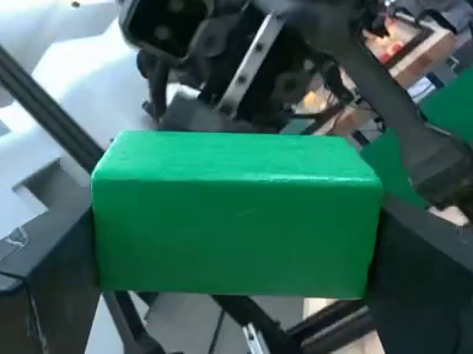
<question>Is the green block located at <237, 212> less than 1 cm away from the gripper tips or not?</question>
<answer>nope</answer>
